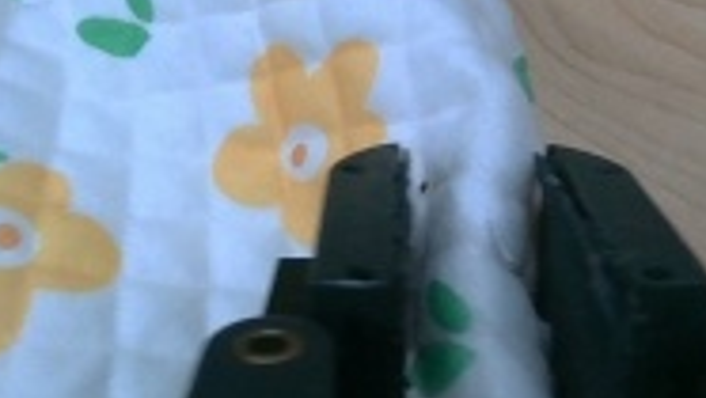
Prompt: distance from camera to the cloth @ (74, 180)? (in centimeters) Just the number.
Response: 10.0

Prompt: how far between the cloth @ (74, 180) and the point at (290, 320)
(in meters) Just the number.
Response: 0.043

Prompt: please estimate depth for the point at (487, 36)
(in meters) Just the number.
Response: 0.099

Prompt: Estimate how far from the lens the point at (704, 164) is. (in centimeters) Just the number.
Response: 15.9

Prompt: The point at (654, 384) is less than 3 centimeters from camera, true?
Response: no

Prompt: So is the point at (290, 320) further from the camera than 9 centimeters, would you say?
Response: no

